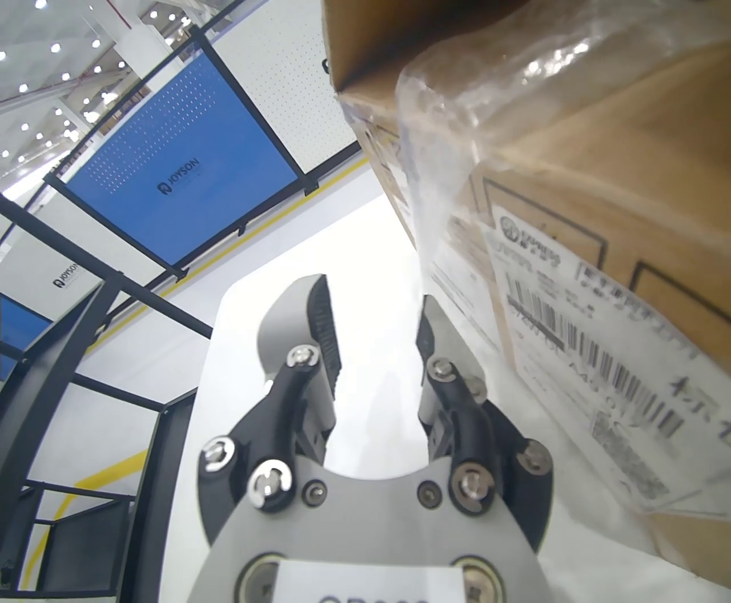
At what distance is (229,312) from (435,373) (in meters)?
0.39

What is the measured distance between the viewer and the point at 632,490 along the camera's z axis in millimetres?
87

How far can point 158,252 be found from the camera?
2.30 meters

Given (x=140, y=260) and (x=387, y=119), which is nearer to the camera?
(x=387, y=119)

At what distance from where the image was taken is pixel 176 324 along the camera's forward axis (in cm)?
195.3

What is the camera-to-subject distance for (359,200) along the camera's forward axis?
1.82m

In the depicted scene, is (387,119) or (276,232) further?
(276,232)

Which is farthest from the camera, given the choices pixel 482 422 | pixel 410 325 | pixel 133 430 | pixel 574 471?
pixel 133 430

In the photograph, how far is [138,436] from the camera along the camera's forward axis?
4.666ft

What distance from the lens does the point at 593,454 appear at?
0.359 feet

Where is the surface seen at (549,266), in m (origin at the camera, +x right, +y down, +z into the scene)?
(0.040, -0.008, 0.060)

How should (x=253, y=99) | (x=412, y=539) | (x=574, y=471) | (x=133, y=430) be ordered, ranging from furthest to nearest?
(x=253, y=99) → (x=133, y=430) → (x=574, y=471) → (x=412, y=539)

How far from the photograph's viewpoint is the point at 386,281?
0.28 meters

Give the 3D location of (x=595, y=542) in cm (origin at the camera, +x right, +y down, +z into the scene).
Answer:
(10.7, 11.4, 11.6)

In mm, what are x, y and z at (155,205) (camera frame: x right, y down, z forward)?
(-1677, -750, 2044)

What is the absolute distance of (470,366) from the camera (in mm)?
92

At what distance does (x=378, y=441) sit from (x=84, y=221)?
2933 millimetres

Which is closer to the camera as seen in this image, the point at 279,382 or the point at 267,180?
the point at 279,382

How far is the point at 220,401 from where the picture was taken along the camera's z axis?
29.9 centimetres

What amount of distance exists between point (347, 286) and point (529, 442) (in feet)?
0.83

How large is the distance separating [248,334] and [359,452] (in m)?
0.22

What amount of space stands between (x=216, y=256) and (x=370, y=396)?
8.605ft

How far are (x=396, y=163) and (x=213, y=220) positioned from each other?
102.38 inches
